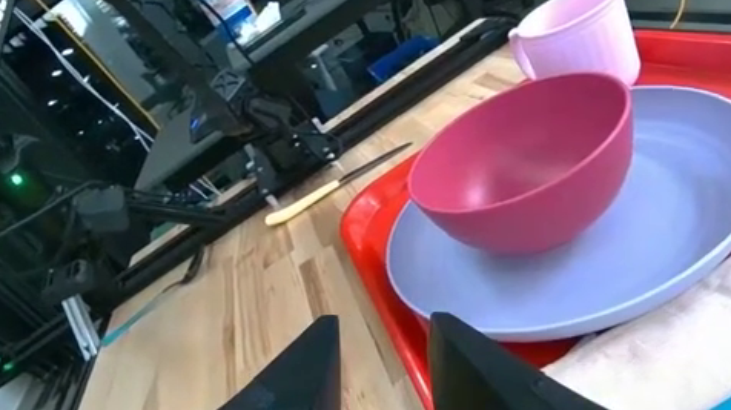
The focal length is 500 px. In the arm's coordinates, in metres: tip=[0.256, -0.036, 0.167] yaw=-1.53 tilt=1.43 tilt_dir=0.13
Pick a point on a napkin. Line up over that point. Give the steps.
Napkin: pixel (674, 361)
Where the gripper would land: below the image
Gap right in the image ≈ 0.078 m
Gap up in the image ≈ 0.099 m
Image right, in the arm's axes = (cos(yaw), sin(yaw)) = (cos(-1.53), sin(-1.53)) = (0.041, -0.999)
Image up, in the arm's axes = (-sin(yaw), cos(yaw)) = (0.999, 0.041)
Move = gap right · image right + gap up · image up = 0.078 · (0.041, -0.999) + 0.099 · (0.999, 0.041) = (0.102, -0.074) m
Goal = tip + move = (0.256, -0.036) + (0.102, -0.074) = (0.358, -0.110) m
Distance to move = √(0.102² + (-0.074)²) = 0.126 m
Already lined up (within 0.02 m)? 0.126 ≥ 0.02, so no
